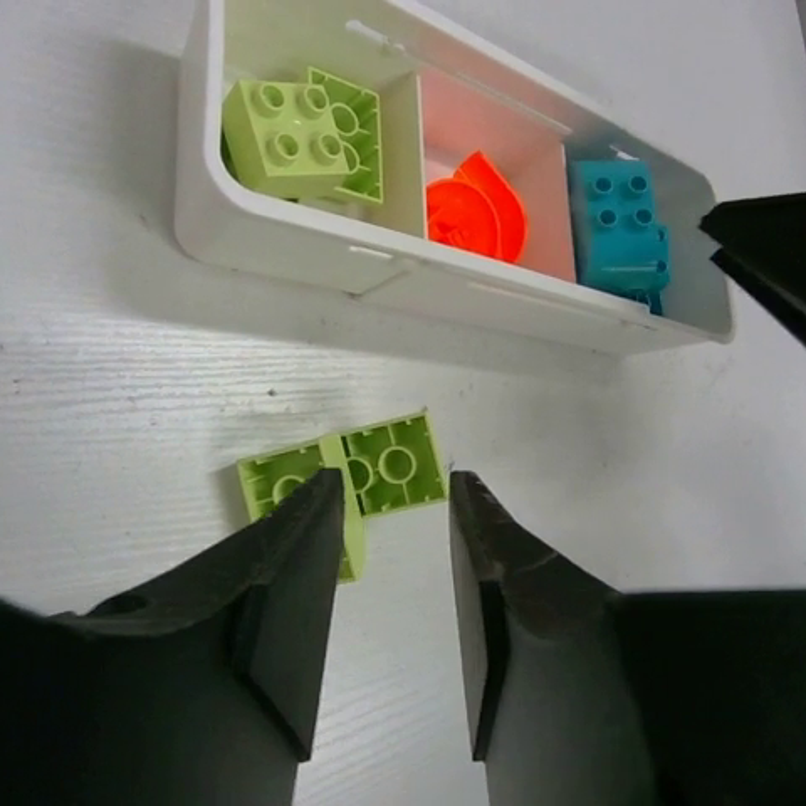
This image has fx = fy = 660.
Operator: If this image were projected onto a thin translucent screen, which side of the yellow-green lego at pixel <356, 108> would the cyan-blue lego at pixel <622, 242> seem to be on, right or left, to someone standing behind the screen?
Robot: Left.
Operator: A scan reads the image's pixels row by row starting from the top. Which does it reach first, the cyan-blue lego at pixel <622, 242> or the yellow-green lego at pixel <356, 108>?
Robot: The yellow-green lego.
Operator: In a mirrored, selfie-style preview of this shot, which way from the yellow-green lego at pixel <356, 108> is the cyan-blue lego at pixel <622, 242>: left or right?
Robot: Left.
